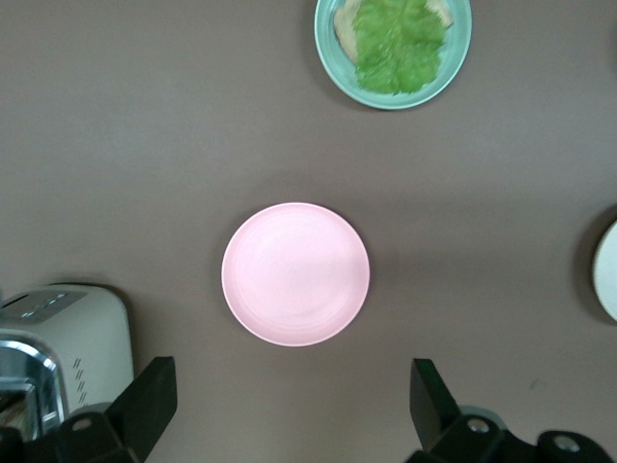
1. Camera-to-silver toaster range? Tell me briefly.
About 0.400 m from the camera.
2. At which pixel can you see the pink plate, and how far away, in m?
x=295, y=274, 0.559 m
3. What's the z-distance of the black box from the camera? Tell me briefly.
This photo doesn't show any black box.
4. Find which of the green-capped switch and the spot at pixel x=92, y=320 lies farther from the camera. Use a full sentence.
I can't answer that: there isn't a green-capped switch in the photo.
